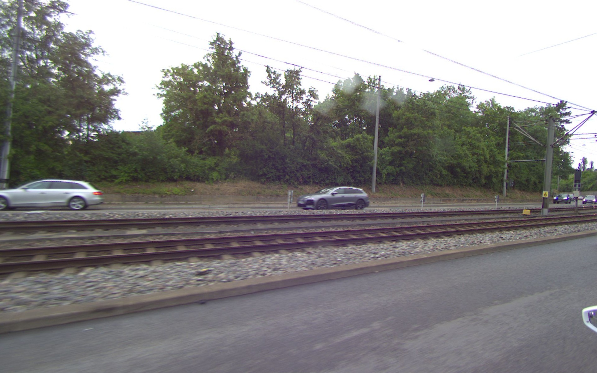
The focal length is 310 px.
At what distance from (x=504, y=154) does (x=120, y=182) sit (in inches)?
2044

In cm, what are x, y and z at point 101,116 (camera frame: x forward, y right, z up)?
(2109, -1373, 481)

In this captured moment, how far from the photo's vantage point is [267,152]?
25.6m

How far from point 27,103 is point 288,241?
19.7m

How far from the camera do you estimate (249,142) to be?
83.7 ft

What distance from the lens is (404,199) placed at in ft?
106

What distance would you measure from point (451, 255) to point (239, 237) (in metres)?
5.30

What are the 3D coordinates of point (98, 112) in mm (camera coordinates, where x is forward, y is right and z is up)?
(20332, -13431, 4883)

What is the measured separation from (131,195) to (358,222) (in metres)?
15.4

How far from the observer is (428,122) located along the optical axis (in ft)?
109

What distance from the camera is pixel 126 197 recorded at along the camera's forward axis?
1964 cm

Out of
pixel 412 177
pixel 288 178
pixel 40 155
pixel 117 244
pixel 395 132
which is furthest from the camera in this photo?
pixel 412 177

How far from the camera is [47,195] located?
46.5 ft

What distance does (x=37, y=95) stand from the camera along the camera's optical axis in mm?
18106

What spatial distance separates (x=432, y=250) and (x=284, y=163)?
20.8 m

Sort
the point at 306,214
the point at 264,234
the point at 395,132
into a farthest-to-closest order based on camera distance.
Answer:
1. the point at 395,132
2. the point at 306,214
3. the point at 264,234

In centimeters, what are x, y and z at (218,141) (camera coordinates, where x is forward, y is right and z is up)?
(2543, -688, 376)

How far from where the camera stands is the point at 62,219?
953 cm

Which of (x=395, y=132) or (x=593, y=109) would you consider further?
(x=395, y=132)

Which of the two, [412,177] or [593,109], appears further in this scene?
[412,177]

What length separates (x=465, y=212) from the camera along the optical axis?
676 inches

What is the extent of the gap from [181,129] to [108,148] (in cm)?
902

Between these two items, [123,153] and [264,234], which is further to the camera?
[123,153]
